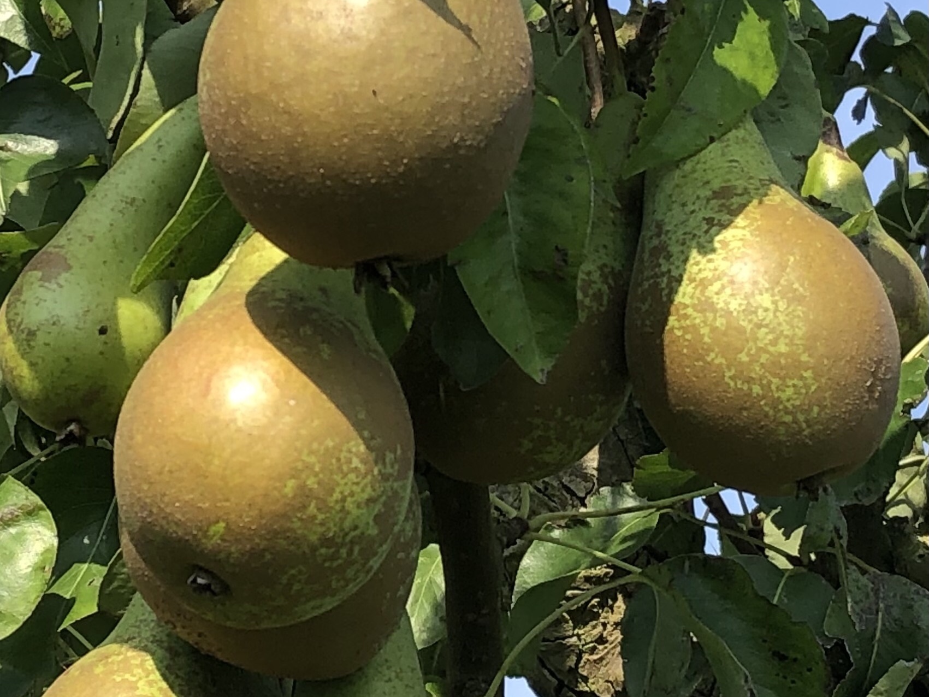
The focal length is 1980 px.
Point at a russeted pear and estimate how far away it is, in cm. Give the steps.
Position in the image: (267, 448)
Edge pixels: (242, 626), (289, 258)
Apparent span = √((289 - 242)² + (626 - 258)²) = 371 px
Physical span ≈ 8.0 cm
Depth = focal length · physical span / apparent span = 1980 · 8.0 / 371 = 42.7 cm
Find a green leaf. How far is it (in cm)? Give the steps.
Position in the image: (532, 244)
Edge pixels: (521, 367), (557, 105)
Apparent span = √((557 - 521)² + (367 - 105)²) = 264 px
Physical span ≈ 6.5 cm
Depth = focal length · physical span / apparent span = 1980 · 6.5 / 264 = 48.8 cm
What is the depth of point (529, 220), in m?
0.493
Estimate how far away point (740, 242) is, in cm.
51.3
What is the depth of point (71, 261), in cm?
51.5
